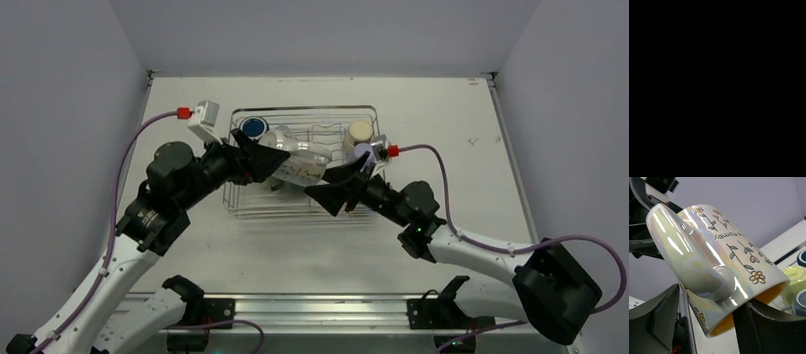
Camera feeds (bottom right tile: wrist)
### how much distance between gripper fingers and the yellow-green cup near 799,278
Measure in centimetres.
23.0

